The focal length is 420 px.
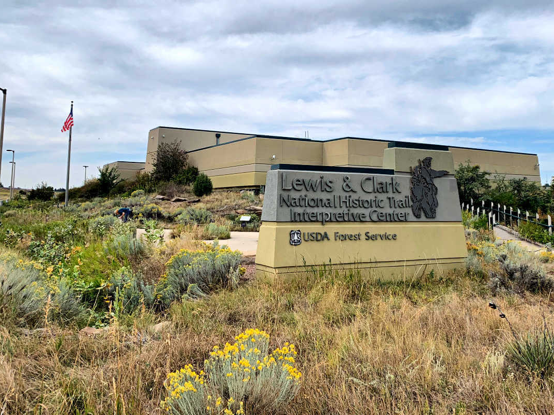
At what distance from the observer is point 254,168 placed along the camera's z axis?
1341 inches

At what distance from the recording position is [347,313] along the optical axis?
502cm

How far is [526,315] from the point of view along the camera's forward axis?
16.7ft

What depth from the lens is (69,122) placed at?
30.4m

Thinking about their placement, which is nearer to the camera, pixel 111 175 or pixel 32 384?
pixel 32 384

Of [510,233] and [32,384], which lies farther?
[510,233]

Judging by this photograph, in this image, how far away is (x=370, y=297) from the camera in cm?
590

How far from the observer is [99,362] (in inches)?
136

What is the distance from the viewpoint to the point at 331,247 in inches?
288

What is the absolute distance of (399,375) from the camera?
10.9 ft

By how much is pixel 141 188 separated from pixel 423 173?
115 ft

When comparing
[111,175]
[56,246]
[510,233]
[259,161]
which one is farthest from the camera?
[111,175]

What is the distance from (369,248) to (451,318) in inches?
113

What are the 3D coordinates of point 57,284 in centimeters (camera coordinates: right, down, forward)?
(-288, 101, 547)

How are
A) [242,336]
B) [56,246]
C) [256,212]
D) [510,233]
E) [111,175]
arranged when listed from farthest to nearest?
1. [111,175]
2. [256,212]
3. [510,233]
4. [56,246]
5. [242,336]

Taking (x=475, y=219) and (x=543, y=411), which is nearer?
(x=543, y=411)

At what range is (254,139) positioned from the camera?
1348 inches

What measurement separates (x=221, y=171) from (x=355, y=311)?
34.2 metres

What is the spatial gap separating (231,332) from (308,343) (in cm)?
80

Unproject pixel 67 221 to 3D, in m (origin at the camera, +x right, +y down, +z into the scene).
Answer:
(-6.94, 0.45, 13.77)

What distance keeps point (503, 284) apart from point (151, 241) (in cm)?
685

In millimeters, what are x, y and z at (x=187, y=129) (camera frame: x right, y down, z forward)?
(-10003, -8641, 46727)

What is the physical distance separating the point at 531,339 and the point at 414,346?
3.33 ft
